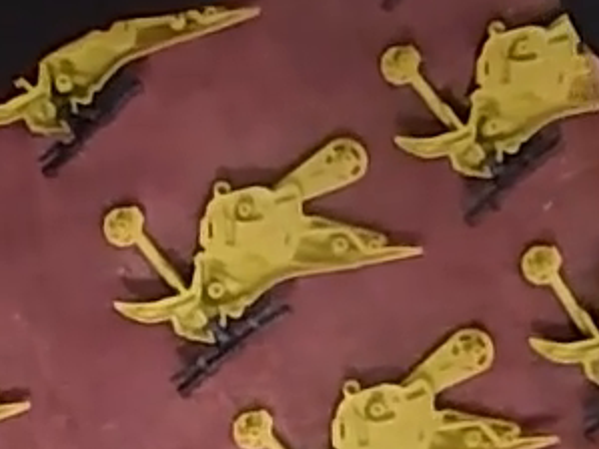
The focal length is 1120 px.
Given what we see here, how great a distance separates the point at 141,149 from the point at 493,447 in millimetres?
167

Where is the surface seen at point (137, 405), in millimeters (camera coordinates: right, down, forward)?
(-59, 66, 402)

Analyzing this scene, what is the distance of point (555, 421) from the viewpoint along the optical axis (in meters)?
0.413

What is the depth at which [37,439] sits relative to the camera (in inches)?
15.59

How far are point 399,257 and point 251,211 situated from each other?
0.185 ft

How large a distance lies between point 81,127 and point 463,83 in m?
0.144

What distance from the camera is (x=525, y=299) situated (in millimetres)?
418

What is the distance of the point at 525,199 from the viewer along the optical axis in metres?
0.420

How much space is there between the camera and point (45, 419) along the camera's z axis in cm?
39.7

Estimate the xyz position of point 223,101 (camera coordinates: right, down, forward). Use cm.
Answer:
(-2.8, -4.6, 41.5)

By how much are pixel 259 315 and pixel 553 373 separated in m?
0.112

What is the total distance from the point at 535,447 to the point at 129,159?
180 millimetres

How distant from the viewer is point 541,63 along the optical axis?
418 mm

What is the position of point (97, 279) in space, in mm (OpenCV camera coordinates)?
(-74, 20, 405)

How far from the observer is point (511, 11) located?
425mm

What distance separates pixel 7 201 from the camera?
40.4 cm

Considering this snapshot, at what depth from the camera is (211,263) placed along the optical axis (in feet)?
1.323

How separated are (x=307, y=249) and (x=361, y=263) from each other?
20mm
